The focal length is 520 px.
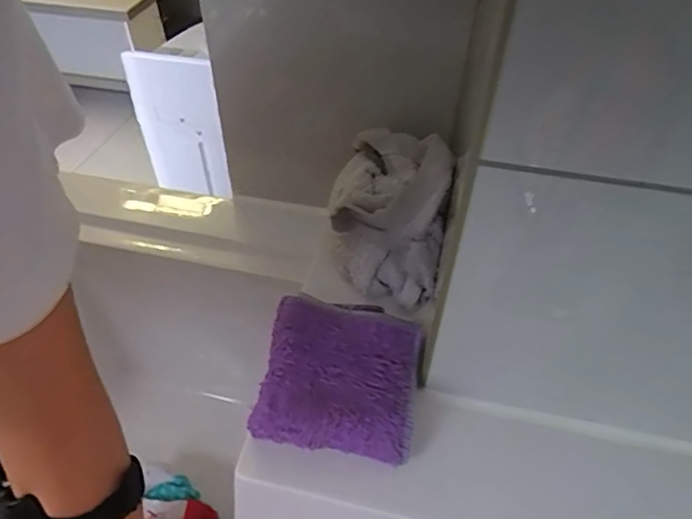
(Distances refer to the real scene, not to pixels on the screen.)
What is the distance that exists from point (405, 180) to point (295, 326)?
0.423 ft

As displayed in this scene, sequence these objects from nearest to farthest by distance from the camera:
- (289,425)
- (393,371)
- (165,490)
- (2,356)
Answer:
(2,356), (289,425), (393,371), (165,490)

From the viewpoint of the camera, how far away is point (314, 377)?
0.323 metres

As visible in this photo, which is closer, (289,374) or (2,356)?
(2,356)

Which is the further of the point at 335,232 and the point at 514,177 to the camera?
the point at 514,177

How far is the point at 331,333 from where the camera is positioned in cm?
34.7

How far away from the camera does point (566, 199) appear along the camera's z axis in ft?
1.372

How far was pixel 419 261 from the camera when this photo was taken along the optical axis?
1.208 feet

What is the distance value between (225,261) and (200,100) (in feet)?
1.414

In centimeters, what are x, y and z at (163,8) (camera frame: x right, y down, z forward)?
(-68.4, -94.1, 196.4)

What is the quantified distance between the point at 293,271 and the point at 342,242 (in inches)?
4.32

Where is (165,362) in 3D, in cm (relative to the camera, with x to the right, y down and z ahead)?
(-21.7, 12.4, 62.9)

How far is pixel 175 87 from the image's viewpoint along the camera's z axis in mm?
831

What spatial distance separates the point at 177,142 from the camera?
0.905 m

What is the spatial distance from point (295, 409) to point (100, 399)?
116mm

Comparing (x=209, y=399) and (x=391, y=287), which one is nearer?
(x=391, y=287)

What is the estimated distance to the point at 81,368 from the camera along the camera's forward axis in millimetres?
295

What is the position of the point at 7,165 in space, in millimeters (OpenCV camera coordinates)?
(-146, -40, 226)

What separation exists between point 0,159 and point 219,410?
17.94 inches

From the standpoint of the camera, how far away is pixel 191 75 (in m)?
0.806

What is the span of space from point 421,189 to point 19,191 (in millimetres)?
238

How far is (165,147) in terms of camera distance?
0.918m

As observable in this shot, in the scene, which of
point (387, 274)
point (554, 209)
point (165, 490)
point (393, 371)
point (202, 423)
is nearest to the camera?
point (393, 371)
